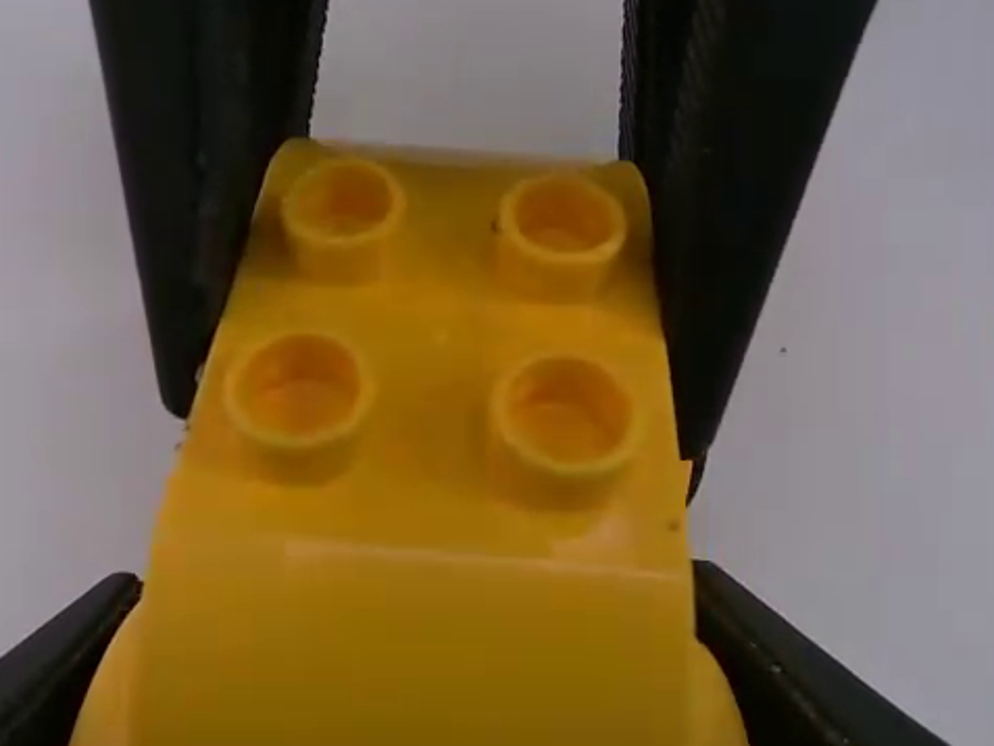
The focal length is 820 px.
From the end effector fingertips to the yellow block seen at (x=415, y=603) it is 0.044 meters.
